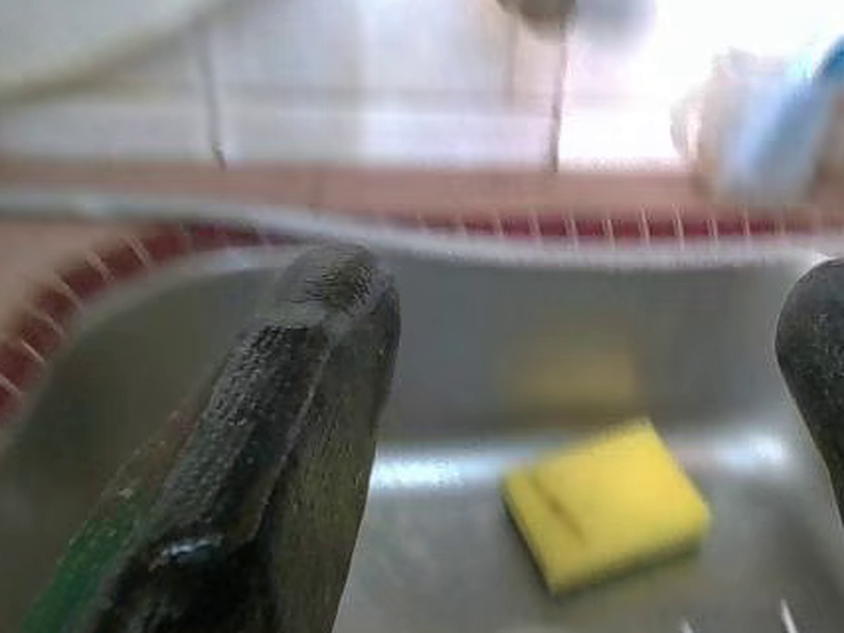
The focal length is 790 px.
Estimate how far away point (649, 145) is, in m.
0.478
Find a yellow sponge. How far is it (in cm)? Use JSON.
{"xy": [607, 505], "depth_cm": 41.9}
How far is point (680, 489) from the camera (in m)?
0.431
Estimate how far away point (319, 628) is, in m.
0.071
